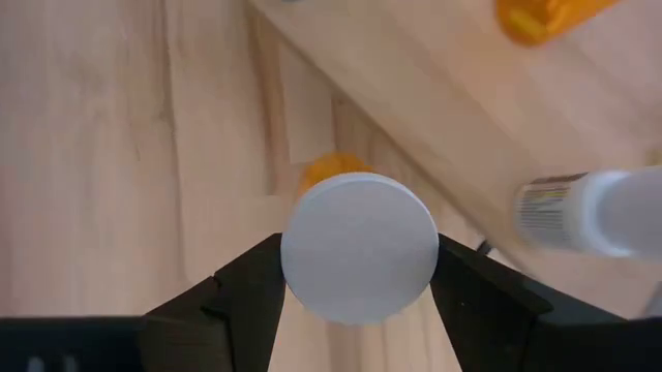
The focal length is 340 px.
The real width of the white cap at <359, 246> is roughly 1.6 inches.
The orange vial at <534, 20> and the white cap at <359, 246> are 6.2 inches apart.
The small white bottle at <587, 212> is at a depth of 5.2 inches.
